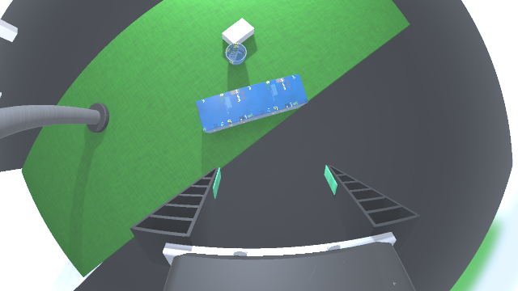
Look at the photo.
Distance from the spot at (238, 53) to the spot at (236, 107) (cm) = 18.6
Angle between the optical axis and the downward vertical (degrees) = 6
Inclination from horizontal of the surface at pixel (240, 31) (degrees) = 1
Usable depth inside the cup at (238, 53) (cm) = 3.6
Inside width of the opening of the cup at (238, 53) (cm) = 5.0
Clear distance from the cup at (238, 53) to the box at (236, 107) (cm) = 8.3
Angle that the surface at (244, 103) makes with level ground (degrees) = 0
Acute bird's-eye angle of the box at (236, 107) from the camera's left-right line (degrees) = 16
